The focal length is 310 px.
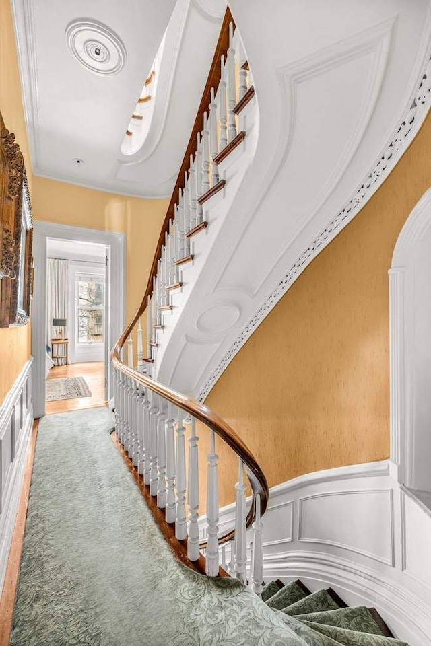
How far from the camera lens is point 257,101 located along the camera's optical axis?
147cm

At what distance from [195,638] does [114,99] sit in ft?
12.2

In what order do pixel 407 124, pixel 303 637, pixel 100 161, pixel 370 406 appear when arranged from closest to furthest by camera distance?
1. pixel 303 637
2. pixel 407 124
3. pixel 370 406
4. pixel 100 161

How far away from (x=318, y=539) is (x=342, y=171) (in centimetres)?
252

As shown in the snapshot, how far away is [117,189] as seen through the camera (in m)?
4.17

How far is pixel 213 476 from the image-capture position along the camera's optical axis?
4.59 ft

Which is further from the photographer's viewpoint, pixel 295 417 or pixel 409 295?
pixel 295 417

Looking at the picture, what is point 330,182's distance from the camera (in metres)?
1.83

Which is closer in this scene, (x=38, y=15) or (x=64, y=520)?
(x=64, y=520)

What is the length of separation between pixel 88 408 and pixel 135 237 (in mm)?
2382

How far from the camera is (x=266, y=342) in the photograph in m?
2.88

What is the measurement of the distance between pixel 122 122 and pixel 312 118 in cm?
235

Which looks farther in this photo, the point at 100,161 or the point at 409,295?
the point at 100,161

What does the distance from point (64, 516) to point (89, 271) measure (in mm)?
7278

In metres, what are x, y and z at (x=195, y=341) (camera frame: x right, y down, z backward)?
(-0.19, 0.18, -2.90)

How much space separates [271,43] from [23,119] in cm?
249

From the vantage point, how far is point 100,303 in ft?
27.2

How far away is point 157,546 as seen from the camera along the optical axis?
152cm

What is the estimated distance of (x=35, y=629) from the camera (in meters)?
1.10

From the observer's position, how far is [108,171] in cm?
383

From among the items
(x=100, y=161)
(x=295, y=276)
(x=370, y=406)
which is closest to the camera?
(x=370, y=406)

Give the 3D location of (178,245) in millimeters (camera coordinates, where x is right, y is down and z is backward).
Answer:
(-310, -652, -2580)

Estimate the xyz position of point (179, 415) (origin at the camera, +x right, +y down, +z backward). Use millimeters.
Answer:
(-184, 474, -1562)
